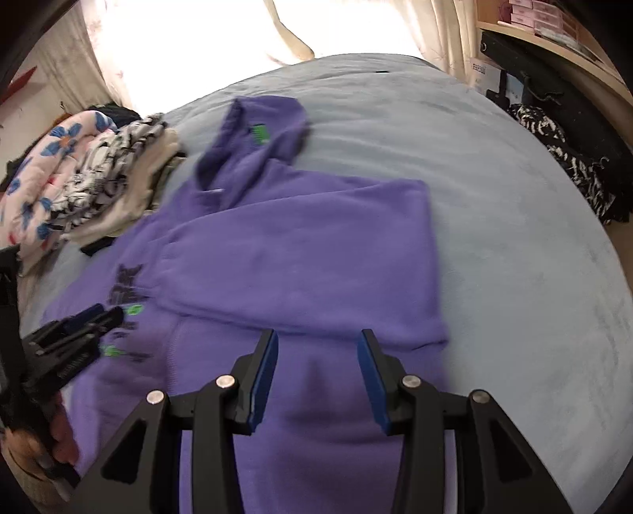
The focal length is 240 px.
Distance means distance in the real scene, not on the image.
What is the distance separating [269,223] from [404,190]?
0.523 ft

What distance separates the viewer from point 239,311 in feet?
0.71

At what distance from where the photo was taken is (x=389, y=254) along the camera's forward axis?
21.3 centimetres

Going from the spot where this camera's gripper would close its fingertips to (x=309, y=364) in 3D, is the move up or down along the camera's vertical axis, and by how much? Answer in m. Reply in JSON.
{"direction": "down", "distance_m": 0.036}

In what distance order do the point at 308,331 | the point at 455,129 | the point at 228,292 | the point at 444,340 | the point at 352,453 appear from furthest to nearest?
the point at 455,129
the point at 228,292
the point at 308,331
the point at 444,340
the point at 352,453

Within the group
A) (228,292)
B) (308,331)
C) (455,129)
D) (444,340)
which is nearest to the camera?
(444,340)

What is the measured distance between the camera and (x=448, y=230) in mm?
225

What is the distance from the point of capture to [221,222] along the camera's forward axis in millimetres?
290

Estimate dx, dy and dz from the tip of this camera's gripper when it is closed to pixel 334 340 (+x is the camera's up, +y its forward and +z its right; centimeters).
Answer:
(-1.8, 5.9, 1.2)

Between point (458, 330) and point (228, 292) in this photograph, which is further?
point (228, 292)

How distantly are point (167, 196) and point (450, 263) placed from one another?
19.05 inches

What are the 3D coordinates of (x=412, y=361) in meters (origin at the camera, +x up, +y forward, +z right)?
(-0.066, 0.161, 0.070)

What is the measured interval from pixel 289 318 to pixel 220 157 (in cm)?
32.1

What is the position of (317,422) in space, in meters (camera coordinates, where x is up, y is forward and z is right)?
(-0.111, 0.154, 0.000)

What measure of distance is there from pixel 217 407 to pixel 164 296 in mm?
247

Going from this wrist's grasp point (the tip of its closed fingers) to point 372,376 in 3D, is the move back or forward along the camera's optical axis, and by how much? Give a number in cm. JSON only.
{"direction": "back", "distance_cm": 4.4}

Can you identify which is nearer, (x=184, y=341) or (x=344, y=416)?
(x=344, y=416)

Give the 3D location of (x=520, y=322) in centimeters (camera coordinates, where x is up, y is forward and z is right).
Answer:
(-4.5, 15.7, 18.2)

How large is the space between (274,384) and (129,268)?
0.30 m

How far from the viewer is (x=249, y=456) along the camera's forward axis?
0.14 metres

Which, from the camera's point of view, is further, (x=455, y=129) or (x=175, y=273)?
(x=455, y=129)

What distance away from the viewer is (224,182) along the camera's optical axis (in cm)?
32.2

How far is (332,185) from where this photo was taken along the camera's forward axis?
0.29m

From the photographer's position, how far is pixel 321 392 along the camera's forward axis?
16.6cm

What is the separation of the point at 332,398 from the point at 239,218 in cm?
22.9

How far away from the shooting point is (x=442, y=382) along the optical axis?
14.9 centimetres

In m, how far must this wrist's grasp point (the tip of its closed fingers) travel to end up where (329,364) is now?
0.06
